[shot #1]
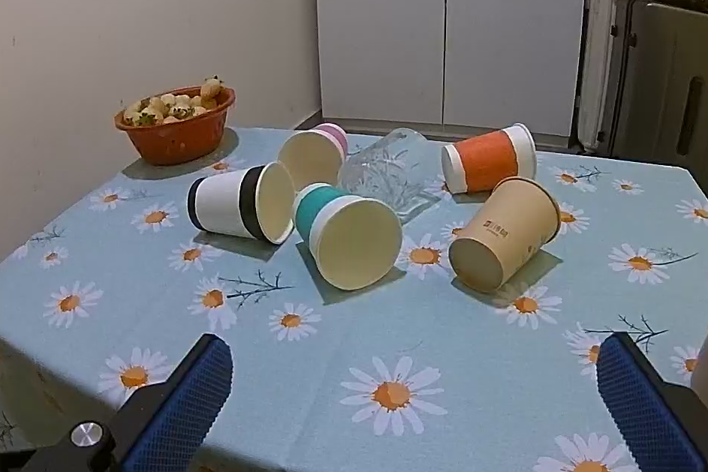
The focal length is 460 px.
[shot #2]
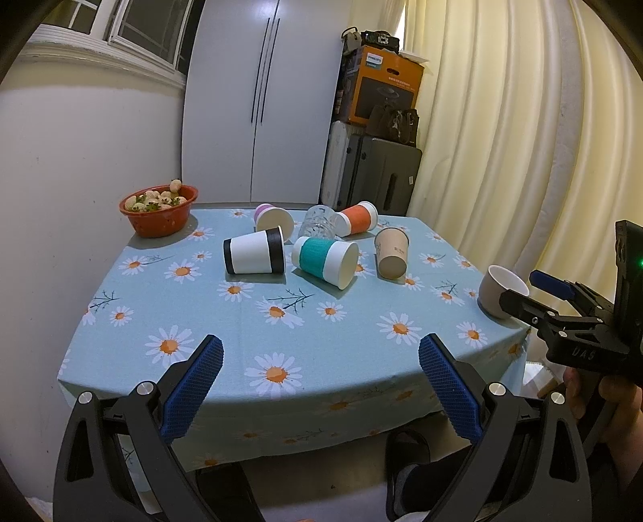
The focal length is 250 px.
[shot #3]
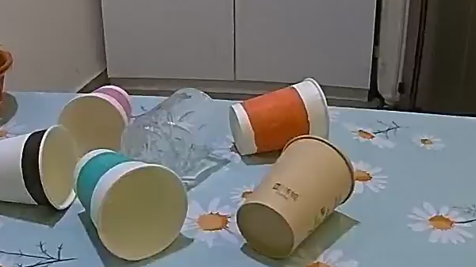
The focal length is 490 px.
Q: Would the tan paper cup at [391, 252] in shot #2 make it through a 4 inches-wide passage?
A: yes
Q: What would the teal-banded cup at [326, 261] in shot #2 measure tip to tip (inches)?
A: 4.1 inches
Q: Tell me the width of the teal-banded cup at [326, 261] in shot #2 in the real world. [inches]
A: 2.4 inches
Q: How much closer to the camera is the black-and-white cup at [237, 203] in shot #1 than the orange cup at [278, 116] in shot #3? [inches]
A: 3.6 inches
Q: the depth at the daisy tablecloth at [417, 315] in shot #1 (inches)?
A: 13.6 inches
